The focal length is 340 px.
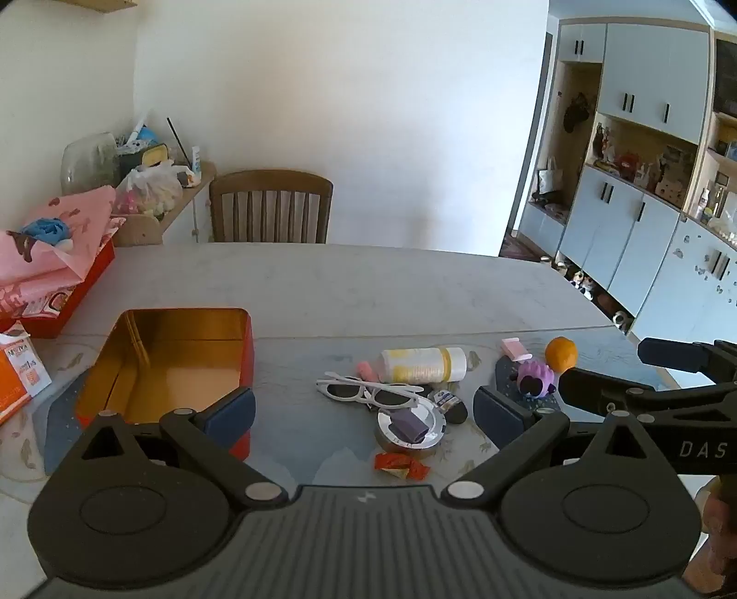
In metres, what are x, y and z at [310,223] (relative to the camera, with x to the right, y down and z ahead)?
(-0.204, -0.316, 1.265)

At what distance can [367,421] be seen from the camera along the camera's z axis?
373 mm

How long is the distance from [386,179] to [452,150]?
0.986ft

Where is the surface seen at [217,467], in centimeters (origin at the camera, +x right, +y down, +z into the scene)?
(-3.2, 3.5, 6.5)

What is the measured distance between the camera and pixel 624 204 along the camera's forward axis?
1.819 meters

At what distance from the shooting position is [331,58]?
0.994 meters

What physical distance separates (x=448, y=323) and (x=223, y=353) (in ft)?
1.137

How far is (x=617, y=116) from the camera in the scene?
1.693 m

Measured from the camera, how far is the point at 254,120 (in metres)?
1.077

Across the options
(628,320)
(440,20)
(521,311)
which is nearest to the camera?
(521,311)

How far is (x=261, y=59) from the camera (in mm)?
947

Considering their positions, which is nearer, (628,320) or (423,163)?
(423,163)

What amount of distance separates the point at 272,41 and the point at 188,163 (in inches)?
20.98

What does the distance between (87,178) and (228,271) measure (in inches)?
20.14

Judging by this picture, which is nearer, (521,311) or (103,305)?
(103,305)

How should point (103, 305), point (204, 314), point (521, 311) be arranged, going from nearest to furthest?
1. point (204, 314)
2. point (103, 305)
3. point (521, 311)

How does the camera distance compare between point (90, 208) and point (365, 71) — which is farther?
point (365, 71)

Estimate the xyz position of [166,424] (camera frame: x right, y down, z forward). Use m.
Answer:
(-0.055, 0.033, 0.081)

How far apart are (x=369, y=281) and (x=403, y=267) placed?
0.095 meters

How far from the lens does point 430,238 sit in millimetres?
1489

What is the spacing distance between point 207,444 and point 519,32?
1.628m

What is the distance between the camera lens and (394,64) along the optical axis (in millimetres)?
1041

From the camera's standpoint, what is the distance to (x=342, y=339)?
486 mm
